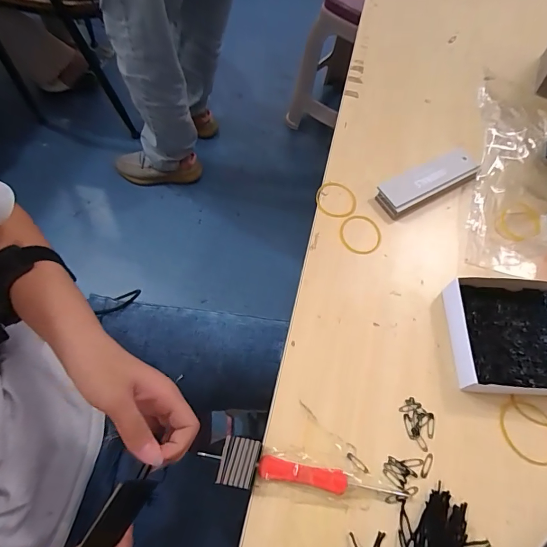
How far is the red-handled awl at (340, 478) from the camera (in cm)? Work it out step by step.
Endpoints: (258, 465), (407, 497)
Real span ~ 11.4 cm
Span in the image = sqrt((407 - 258)**2 + (497 - 465)**2) = 152 px
Focal length ~ 370 px
Depth = focal length * real span / span in the image = 370 * 11.4 / 152 = 27.8 cm
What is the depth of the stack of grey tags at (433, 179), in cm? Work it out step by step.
Endpoints: (380, 205), (471, 157)
Real span ~ 11.2 cm
Span in the image = sqrt((471 - 380)**2 + (205 - 157)**2) = 103 px
Depth = focal length * real span / span in the image = 370 * 11.2 / 103 = 40.2 cm
